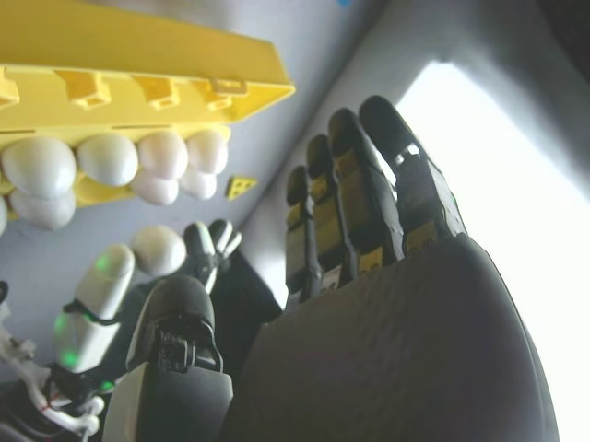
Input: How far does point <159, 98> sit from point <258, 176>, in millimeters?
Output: about 306 mm
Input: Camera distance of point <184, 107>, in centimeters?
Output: about 26.2 cm
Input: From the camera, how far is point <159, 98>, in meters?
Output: about 0.203 m
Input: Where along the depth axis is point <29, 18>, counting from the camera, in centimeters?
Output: about 12.7 cm
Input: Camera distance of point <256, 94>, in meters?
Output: about 0.265 m
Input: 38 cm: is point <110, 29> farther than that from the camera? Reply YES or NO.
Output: NO
